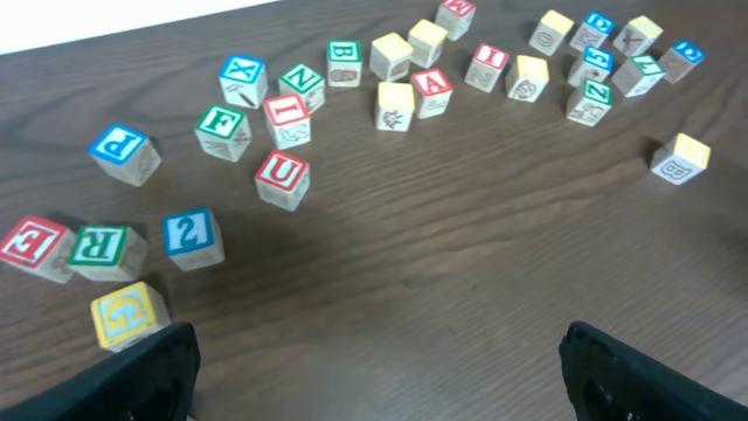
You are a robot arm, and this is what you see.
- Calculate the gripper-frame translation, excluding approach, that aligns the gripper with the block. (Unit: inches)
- 1.9 inches to the right; 0.8 inches up
